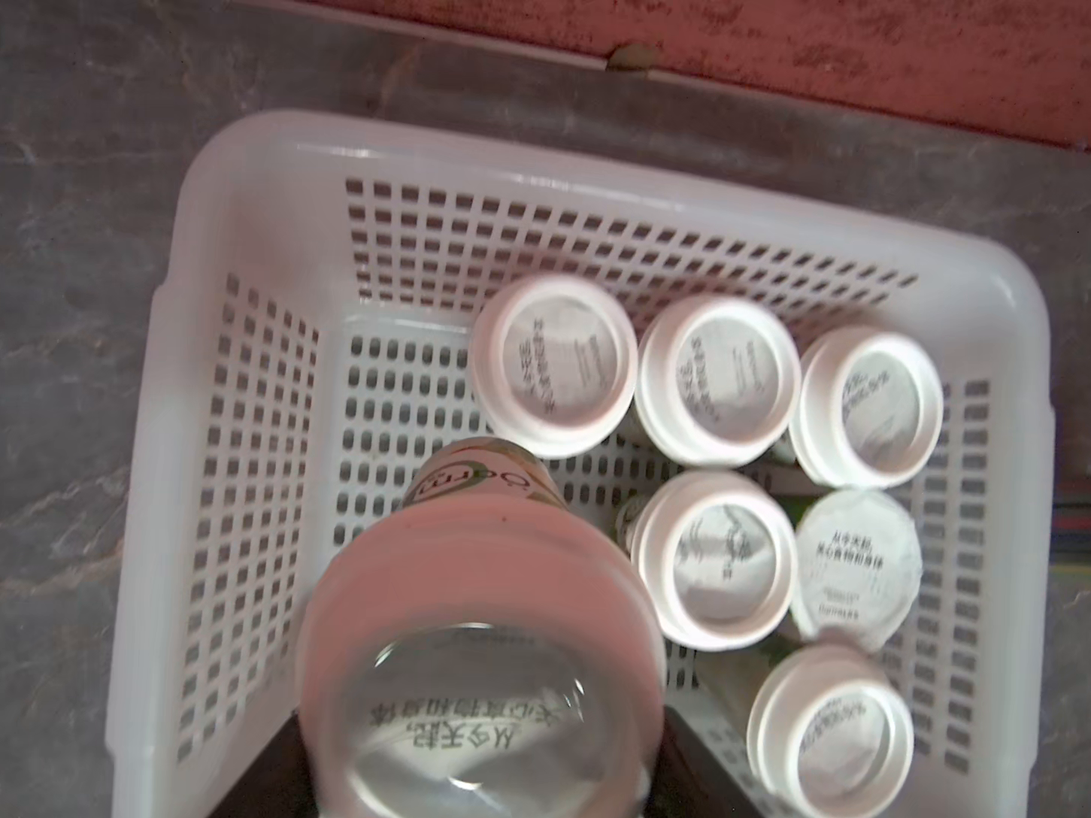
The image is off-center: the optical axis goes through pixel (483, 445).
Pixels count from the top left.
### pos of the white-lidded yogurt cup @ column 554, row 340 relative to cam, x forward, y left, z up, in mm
(216, -31, 43)

